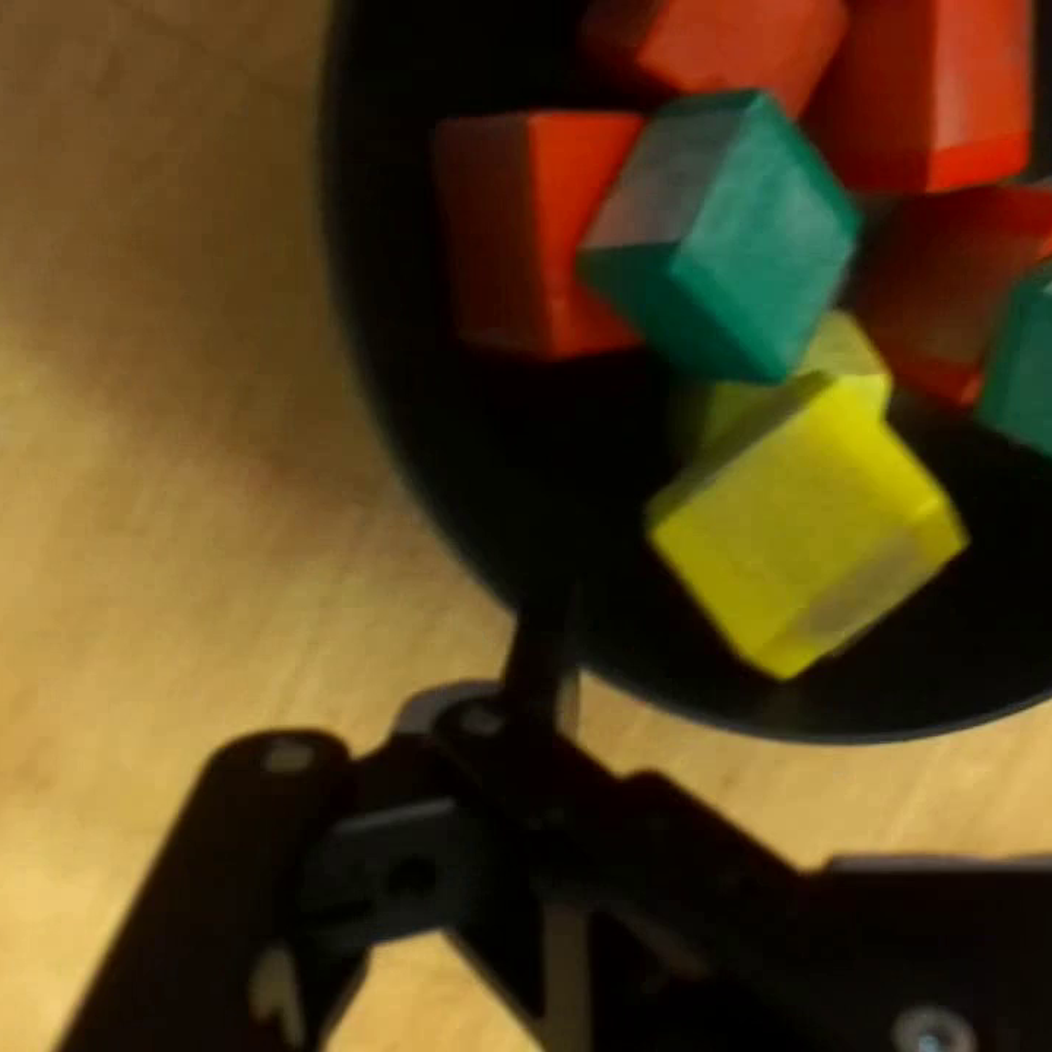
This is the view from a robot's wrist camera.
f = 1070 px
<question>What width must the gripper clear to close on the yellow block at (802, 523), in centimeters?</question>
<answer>Just about 4 centimeters.</answer>
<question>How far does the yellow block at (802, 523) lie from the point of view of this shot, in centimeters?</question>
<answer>I'd estimate 17 centimeters.</answer>
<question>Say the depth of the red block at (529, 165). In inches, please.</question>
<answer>Around 6 inches.</answer>
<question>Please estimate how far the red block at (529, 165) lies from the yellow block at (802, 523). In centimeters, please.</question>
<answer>About 7 centimeters, straight-line.</answer>
